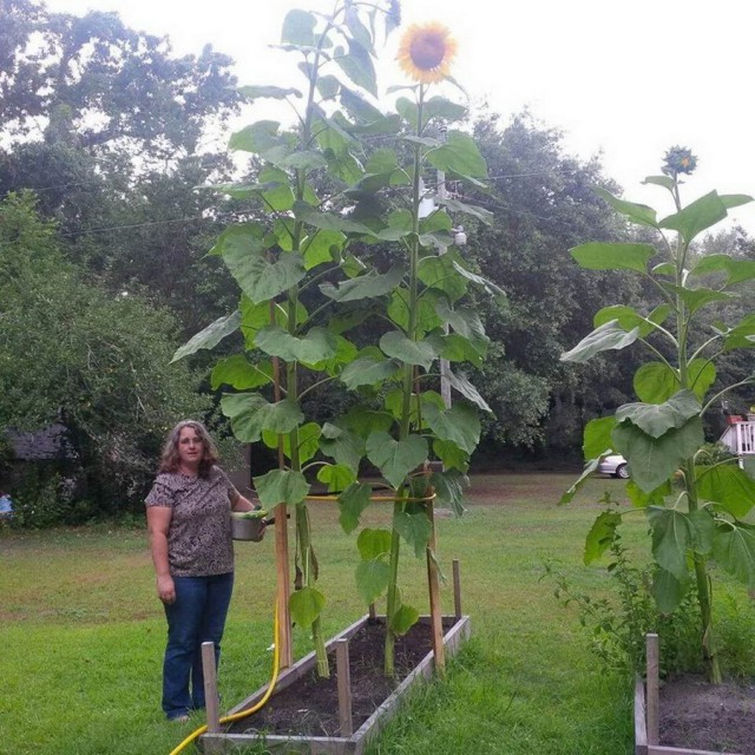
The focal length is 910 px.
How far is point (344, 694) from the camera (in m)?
3.408
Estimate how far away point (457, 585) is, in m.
5.336
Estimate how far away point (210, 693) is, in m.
3.479
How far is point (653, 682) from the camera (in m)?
3.123
